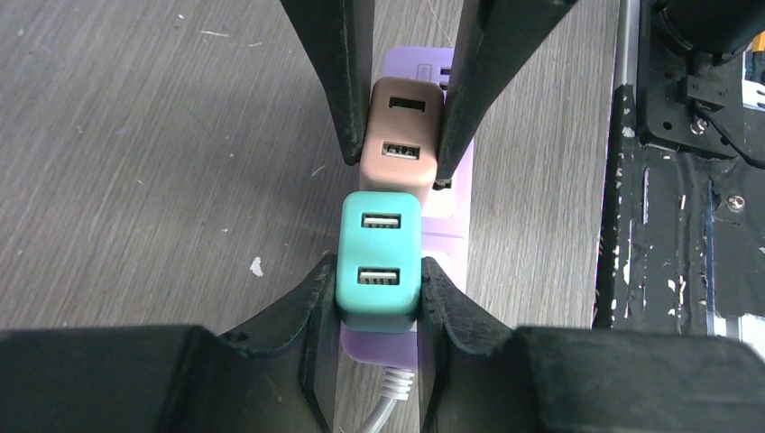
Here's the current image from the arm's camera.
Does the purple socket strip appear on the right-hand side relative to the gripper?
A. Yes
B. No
A.
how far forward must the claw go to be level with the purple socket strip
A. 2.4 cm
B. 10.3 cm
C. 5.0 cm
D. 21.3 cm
B.
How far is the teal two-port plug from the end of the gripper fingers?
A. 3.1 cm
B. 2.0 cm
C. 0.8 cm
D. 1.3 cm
A.
